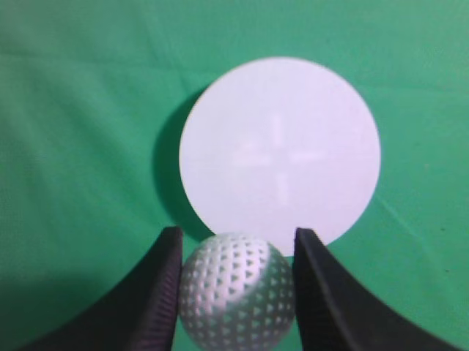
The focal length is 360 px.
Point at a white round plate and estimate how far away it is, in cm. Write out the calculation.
Position in the image: (281, 153)
Endpoints: (186, 123), (376, 183)
Size in the image = √((376 − 186)² + (183 − 123)²) = 199 px
Actual size ≈ 12.1 cm
Distance = focal length × actual size ÷ size in the image = 360 × 12.1 ÷ 199 = 21.9 cm
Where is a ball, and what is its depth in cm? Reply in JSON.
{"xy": [237, 292], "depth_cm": 9.9}
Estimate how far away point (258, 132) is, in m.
0.221
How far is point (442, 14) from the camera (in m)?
0.219
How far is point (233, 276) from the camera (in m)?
0.102
